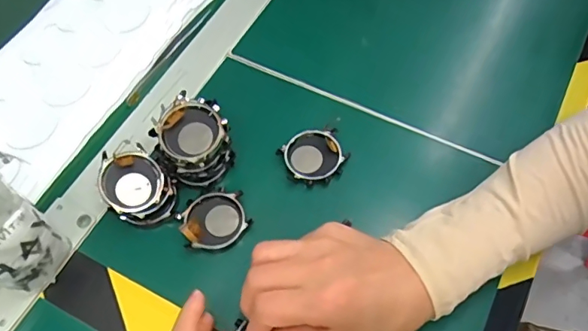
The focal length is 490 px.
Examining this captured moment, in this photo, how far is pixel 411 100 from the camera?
1.480 feet

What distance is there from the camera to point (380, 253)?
0.304m

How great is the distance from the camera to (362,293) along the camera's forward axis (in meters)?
0.276

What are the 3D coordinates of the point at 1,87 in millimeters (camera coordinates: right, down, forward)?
(-259, -69, 435)

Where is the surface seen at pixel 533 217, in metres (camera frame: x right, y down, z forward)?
(0.153, 0.033, 0.313)

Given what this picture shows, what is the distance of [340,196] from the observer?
18.39 inches

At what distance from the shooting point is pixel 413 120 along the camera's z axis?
45.8 centimetres

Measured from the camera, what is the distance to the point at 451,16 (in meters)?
0.458

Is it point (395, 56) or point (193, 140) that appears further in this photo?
point (395, 56)

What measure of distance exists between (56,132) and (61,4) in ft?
0.496

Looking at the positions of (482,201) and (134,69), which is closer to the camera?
(482,201)

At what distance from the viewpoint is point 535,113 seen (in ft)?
1.427

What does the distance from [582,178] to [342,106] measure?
188 mm

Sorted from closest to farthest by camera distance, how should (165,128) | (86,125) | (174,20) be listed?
(165,128)
(86,125)
(174,20)

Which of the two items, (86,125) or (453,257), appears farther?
(86,125)

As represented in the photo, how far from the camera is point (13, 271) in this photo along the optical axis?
0.310m

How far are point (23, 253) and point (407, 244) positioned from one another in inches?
9.52

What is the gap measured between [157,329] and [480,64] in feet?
1.130

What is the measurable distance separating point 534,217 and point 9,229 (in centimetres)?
32.4

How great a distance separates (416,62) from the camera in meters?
0.438

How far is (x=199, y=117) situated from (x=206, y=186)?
2.16 inches

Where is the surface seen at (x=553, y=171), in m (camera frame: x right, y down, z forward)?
(0.168, 0.004, 0.318)

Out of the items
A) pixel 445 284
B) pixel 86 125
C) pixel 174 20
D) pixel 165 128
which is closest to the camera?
pixel 445 284
